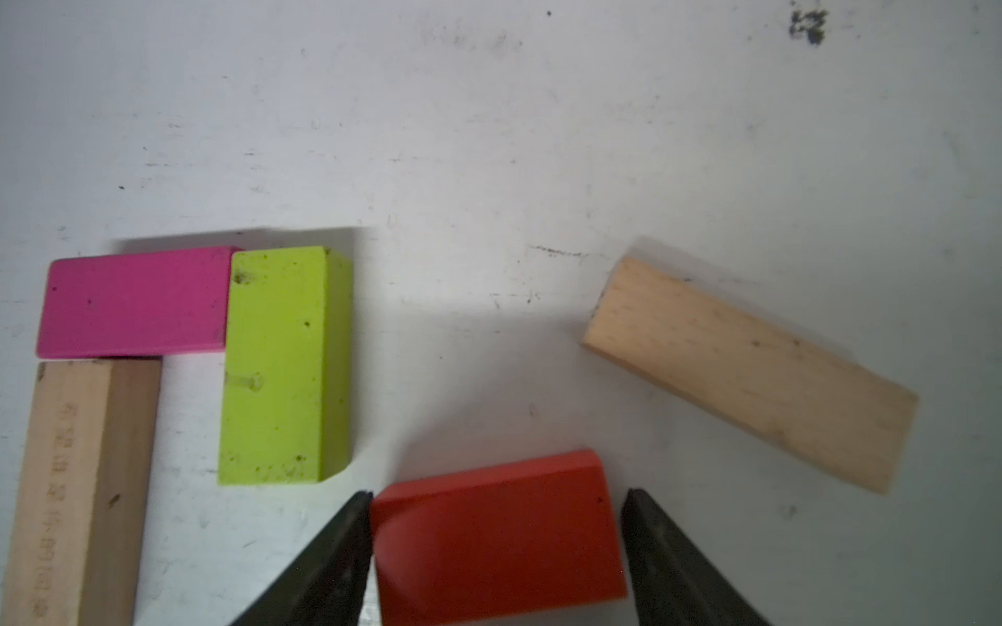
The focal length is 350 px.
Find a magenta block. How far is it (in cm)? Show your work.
Position in the image: (136, 300)
Edges: (135, 253), (142, 356)
Span in the image = √((142 − 135)² + (356 − 253)²) = 103 px
Physical span ≈ 2.9 cm
Distance = focal length × physical span / span in the image = 350 × 2.9 / 103 = 9.9 cm
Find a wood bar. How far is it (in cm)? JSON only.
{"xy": [81, 488], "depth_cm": 9.7}
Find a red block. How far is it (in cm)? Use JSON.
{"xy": [496, 541], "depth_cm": 8.1}
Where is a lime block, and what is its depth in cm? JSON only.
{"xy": [285, 363], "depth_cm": 9.7}
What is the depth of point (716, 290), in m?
0.10
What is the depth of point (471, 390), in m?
0.10
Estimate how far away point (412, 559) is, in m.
0.08
